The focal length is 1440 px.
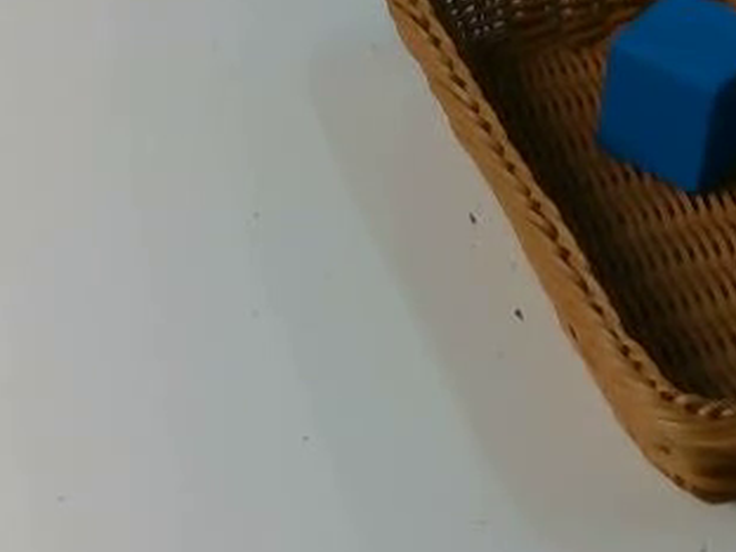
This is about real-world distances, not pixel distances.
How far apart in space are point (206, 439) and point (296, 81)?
206 millimetres

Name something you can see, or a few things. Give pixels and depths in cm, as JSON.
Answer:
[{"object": "cube", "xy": [687, 83], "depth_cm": 54.5}, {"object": "basket", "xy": [506, 199], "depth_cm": 51.2}]

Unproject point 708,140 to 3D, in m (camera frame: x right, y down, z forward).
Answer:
(0.131, -0.052, 0.556)

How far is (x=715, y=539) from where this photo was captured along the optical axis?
0.469m

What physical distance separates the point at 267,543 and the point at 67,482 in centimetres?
7.3

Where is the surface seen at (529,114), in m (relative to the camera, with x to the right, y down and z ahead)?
(0.069, -0.068, 0.617)

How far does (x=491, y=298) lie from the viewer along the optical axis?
0.550 meters

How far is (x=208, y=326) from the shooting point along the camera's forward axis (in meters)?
0.542

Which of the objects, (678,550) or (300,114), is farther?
(300,114)

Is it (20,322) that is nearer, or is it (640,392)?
(640,392)

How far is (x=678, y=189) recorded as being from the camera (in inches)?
22.83

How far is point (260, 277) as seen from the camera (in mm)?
560

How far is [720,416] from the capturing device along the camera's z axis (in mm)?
425

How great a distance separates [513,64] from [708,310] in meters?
0.164

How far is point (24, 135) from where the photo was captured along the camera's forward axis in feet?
2.043

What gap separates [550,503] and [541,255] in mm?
84

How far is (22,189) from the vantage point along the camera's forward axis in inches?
23.53
